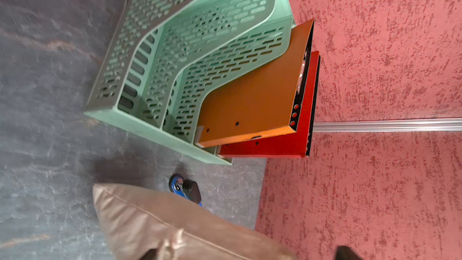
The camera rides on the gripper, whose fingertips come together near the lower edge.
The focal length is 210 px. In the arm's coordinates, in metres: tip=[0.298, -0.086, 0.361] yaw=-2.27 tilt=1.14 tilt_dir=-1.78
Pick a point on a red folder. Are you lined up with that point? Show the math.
Red folder: pixel (274, 145)
Spot straight below the gripper: (0, 181)
Offset right in the picture ≈ 0.309 m
Offset up in the picture ≈ 0.033 m
Picture right, in the arm's axes = (cos(yaw), sin(yaw)) = (cos(-2.27), sin(-2.27)) = (-0.644, -0.765)
Picture up, in the arm's axes = (-sin(yaw), cos(yaw)) = (0.765, -0.644)
Move = offset right × picture right + offset up × picture up = 0.309 × (-0.644, -0.765) + 0.033 × (0.765, -0.644) = (-0.174, -0.258) m
Target = tip + move = (0.298, -0.086) + (-0.174, -0.258) = (0.124, -0.344) m
Length of the move = √((-0.174)² + (-0.258)²) = 0.311 m
Lined up (within 0.02 m)? 0.311 ≥ 0.02, so no
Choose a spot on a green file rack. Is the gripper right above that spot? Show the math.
Green file rack: pixel (180, 37)
Spot straight below the gripper: (0, 181)
Offset right in the picture ≈ 0.229 m
Offset up in the picture ≈ 0.238 m
Picture right, in the arm's axes = (cos(yaw), sin(yaw)) = (cos(-2.27), sin(-2.27)) = (-0.644, -0.765)
Picture up, in the arm's axes = (-sin(yaw), cos(yaw)) = (0.765, -0.644)
Move = offset right × picture right + offset up × picture up = 0.229 × (-0.644, -0.765) + 0.238 × (0.765, -0.644) = (0.035, -0.328) m
Target = tip + move = (0.298, -0.086) + (0.035, -0.328) = (0.333, -0.414) m
Length of the move = √(0.035² + (-0.328)²) = 0.330 m
Lined up (within 0.02 m)? 0.330 ≥ 0.02, so no
